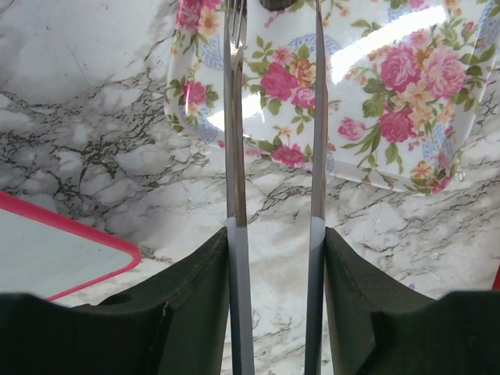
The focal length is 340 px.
Projected onto the approach axis, the distance from the fingertips to the floral tray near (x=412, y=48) comes to 14.8 cm.
Relative to the end effector, the floral tray falls on the right.
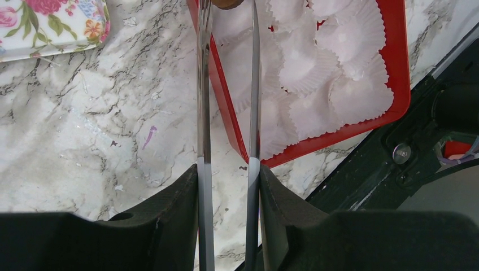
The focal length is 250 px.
Projected onto the approach axis, the distance from the fingertips to the red box near (x=393, y=52) comes to 14.4 cm.
Relative to the end effector, the red box near (x=393, y=52) falls on the right.
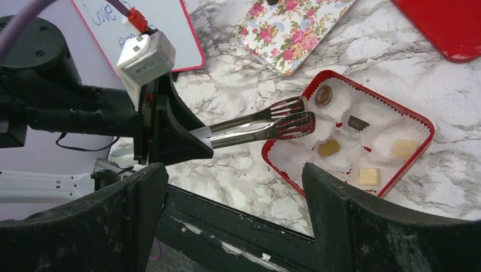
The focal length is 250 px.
Projected onto the approach axis, the distance from the fingertips to the tray near (x=396, y=123) comes to 16.6 cm.
Relative to the end effector, the tray near (x=396, y=123) falls on the right.
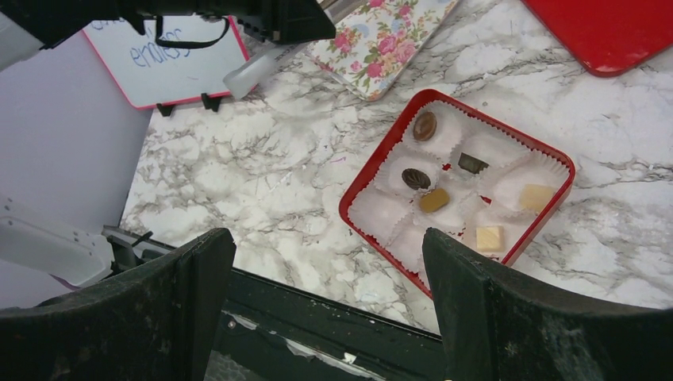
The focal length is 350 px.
Projected onto the approach axis, the distance from the fingertips to the red box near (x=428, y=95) comes to 26.3 cm.
Relative to the end effector, the chocolate near (x=426, y=122) falls on the right.
